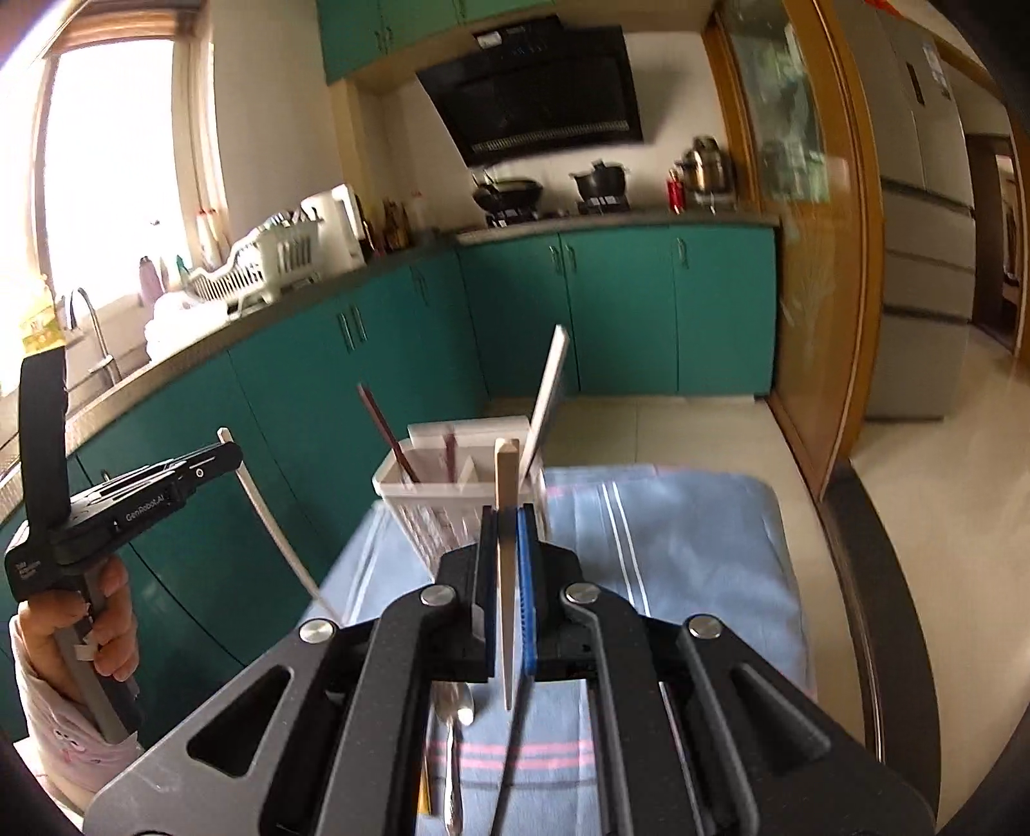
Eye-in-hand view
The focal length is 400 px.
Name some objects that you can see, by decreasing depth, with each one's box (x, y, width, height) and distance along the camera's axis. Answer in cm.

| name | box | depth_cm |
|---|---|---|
| red can | [666, 168, 19, 46] | 149.6 |
| black cooking pot | [473, 179, 70, 35] | 148.7 |
| black cooking pot | [570, 160, 56, 41] | 139.5 |
| stainless steel pot | [677, 136, 56, 58] | 132.6 |
| white dish rack | [183, 221, 138, 90] | 76.2 |
| white dish rack | [372, 416, 175, 161] | 33.8 |

